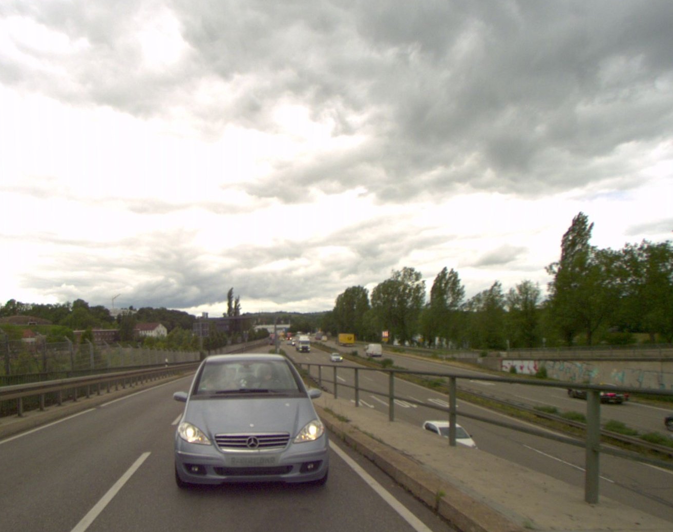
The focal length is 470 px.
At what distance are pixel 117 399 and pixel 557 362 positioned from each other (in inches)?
2042

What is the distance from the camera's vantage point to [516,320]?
88.3 m

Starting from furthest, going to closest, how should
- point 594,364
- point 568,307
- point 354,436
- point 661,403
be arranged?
1. point 568,307
2. point 594,364
3. point 661,403
4. point 354,436

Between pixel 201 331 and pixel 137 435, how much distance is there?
6074 centimetres

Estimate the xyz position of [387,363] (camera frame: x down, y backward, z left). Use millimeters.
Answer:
(13610, -66849, -6290)

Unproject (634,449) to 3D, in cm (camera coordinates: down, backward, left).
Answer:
(932, -2588, -1421)

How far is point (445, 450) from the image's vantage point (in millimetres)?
6967

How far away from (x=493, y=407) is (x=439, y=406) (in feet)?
12.3

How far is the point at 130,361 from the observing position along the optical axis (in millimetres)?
24402

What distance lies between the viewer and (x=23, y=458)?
21.1 ft

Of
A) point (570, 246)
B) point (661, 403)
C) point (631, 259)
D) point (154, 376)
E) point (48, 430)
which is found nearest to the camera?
point (48, 430)

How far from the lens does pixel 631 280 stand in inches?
2235

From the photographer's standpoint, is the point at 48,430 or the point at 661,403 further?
the point at 661,403

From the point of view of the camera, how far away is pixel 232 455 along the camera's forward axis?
14.8ft

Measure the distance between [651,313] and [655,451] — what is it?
33124mm

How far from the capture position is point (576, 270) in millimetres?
68076

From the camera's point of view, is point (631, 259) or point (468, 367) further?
point (468, 367)

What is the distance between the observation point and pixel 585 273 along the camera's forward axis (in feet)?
220

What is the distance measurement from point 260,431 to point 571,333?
268 ft

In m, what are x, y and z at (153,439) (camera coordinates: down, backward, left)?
(3.38, -8.31, 3.65)

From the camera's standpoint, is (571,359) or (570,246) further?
(570,246)

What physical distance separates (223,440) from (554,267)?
7202 cm

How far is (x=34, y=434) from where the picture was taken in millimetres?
8652
